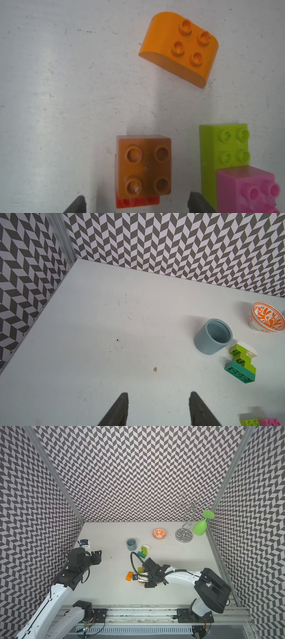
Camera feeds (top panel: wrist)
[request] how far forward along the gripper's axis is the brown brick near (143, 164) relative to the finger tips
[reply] 0.8 centimetres
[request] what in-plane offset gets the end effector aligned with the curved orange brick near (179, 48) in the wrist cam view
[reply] 3.5 centimetres to the right and 8.0 centimetres up
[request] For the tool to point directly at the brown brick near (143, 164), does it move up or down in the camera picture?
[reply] up
